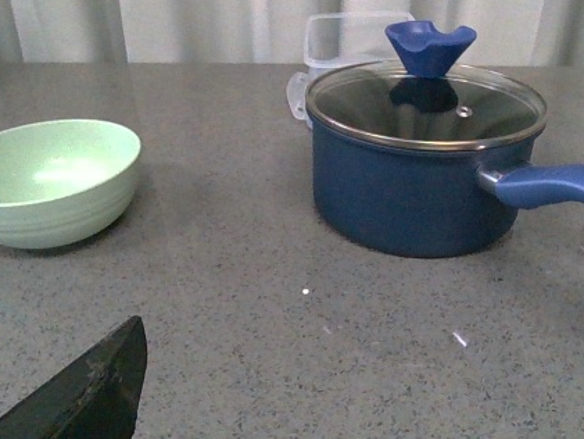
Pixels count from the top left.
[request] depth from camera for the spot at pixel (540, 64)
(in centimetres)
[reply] approximately 77.2 centimetres
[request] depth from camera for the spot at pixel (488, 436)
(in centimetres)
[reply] approximately 26.0 centimetres
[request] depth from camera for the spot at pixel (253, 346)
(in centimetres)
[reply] approximately 31.5 centimetres
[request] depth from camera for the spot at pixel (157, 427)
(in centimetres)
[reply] approximately 27.1 centimetres
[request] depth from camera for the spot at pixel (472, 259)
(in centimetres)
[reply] approximately 38.0 centimetres
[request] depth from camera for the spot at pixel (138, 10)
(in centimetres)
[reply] approximately 75.9 centimetres
